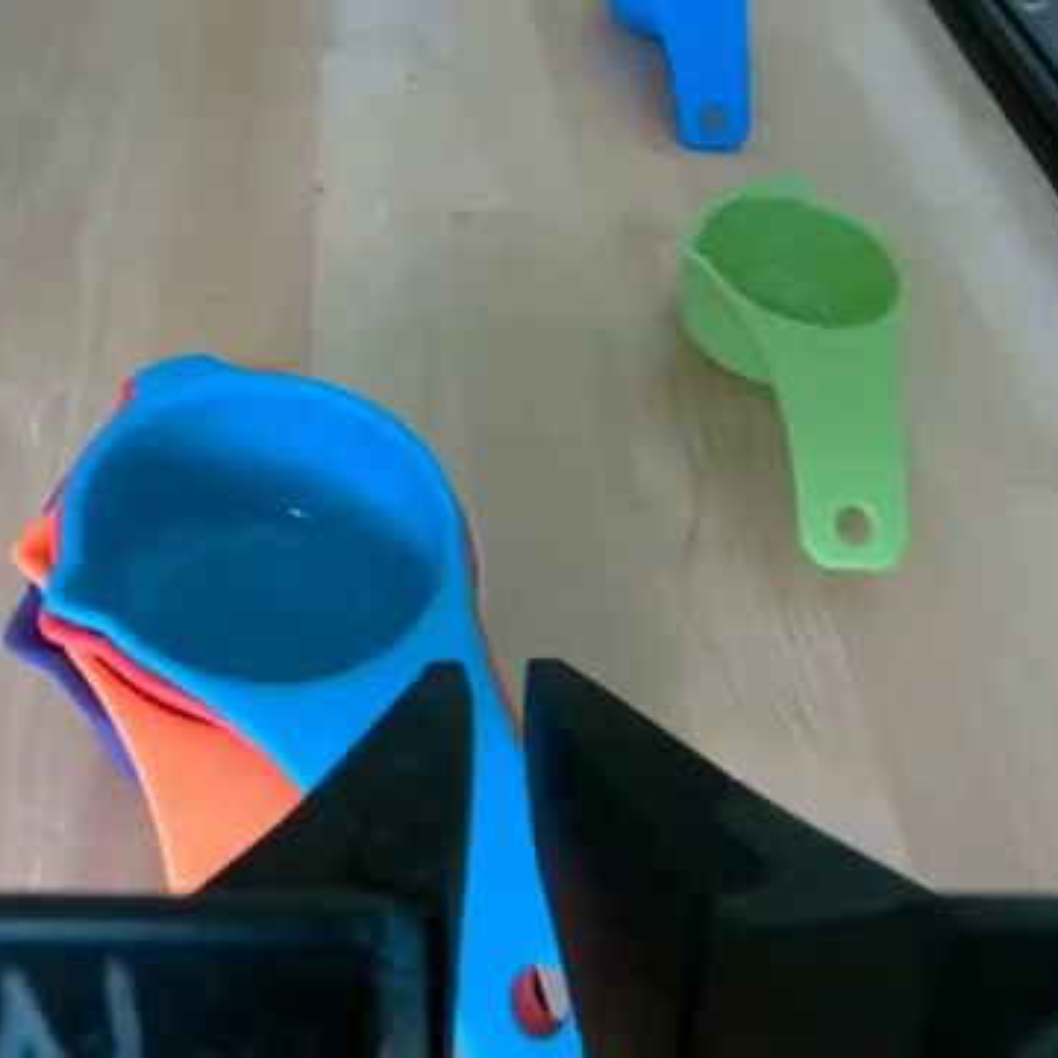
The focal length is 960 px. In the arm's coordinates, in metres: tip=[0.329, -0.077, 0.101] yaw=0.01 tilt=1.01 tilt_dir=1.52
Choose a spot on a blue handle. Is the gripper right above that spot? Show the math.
Blue handle: at (695, 69)
Where the gripper would land: (399, 939)
Offset right in the picture ≈ 0.114 m
Offset up in the picture ≈ 0.321 m
Picture right, in the arm's axes = (cos(yaw), sin(yaw)) = (cos(0.01), sin(0.01)) = (1.000, 0.010)
Picture up, in the arm's axes = (-sin(yaw), cos(yaw)) = (-0.010, 1.000)
Move = offset right * picture right + offset up * picture up = 0.114 * (1.000, 0.010) + 0.321 * (-0.010, 1.000) = (0.111, 0.322) m
New position = tip + move = (0.329, -0.077) + (0.111, 0.322) = (0.440, 0.245) m
Distance to move = sqrt(0.111^2 + 0.322^2) = 0.341 m
Lined up (within 0.02 m)? 0.341 >= 0.02, so no
